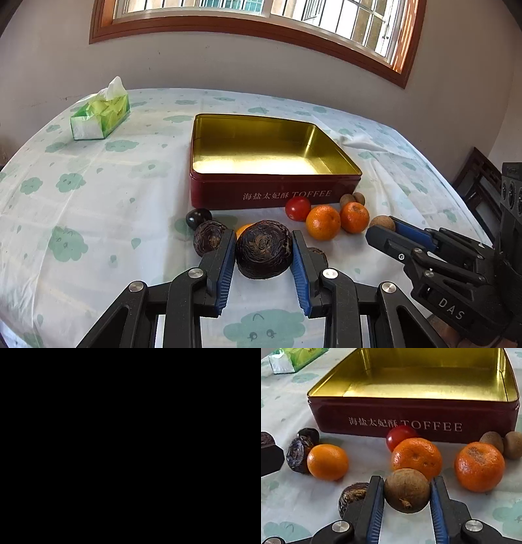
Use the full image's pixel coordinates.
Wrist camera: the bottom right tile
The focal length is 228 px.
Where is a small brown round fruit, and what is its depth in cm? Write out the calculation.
Position in the image: (408, 496)
Opposite edges: (407, 468), (407, 513)
Size in pixels = 513 - 468 = 45 px
Actual size ≈ 2.3 cm
Depth = focal length × actual size / size in pixels = 228 × 2.3 / 45 = 11.7 cm
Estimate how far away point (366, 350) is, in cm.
37.7
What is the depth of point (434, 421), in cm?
22.0
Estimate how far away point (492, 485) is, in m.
0.165
